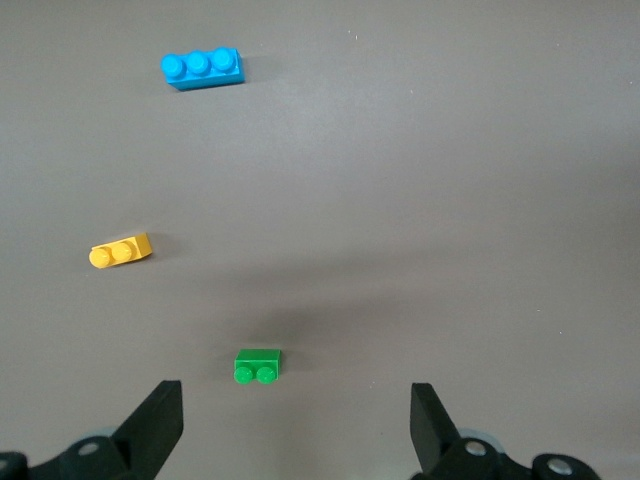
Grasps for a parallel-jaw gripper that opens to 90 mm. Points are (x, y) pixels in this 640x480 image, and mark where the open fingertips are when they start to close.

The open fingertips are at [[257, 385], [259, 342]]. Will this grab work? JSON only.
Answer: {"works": true}

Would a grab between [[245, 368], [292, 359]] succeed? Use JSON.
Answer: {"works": false, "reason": "finger_hits_object"}

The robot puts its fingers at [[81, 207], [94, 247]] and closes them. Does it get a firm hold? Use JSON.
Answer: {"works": false, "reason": "finger_hits_object"}

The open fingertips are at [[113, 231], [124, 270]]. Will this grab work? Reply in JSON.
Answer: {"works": true}

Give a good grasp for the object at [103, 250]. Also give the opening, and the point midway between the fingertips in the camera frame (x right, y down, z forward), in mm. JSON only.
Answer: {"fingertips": [[117, 232], [128, 266]], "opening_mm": 50, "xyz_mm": [-281, 8, 541]}

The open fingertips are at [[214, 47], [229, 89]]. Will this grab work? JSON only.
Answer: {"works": true}

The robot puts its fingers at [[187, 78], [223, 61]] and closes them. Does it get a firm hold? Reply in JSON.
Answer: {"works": false, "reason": "too_narrow"}

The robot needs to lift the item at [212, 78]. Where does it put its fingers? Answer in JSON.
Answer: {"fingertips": [[202, 48], [208, 91]]}

